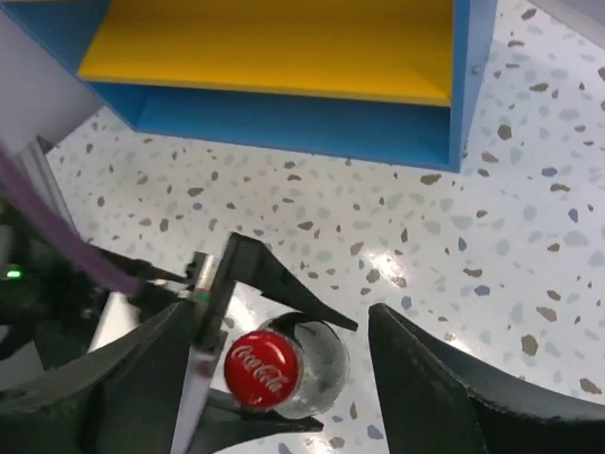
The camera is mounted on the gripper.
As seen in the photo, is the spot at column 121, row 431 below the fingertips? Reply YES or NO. YES
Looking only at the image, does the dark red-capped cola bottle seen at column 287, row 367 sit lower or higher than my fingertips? lower
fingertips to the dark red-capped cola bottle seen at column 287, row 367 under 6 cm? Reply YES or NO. YES
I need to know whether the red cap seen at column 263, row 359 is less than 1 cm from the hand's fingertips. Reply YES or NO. NO
